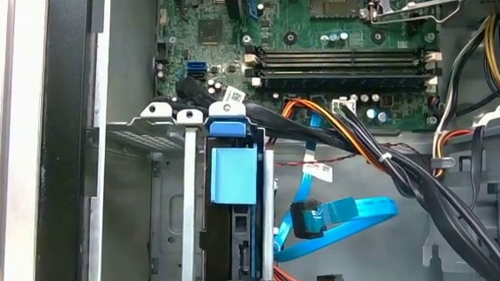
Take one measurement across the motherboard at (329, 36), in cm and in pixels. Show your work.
Actual size: about 24.4 cm
Edges: (158, 35), (438, 38)
Size in the image = sqrt((438 - 158)^2 + (38 - 35)^2) = 280 px
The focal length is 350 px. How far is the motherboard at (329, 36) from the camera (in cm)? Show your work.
Depth = focal length * actual size / size in the image = 350 * 24.4 / 280 = 30.5 cm
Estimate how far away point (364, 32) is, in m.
0.30
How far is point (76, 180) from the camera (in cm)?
15.4
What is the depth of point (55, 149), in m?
0.15
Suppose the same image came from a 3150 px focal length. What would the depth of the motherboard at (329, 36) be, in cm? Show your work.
Depth = focal length * actual size / size in the image = 3150 * 24.4 / 280 = 274.5 cm
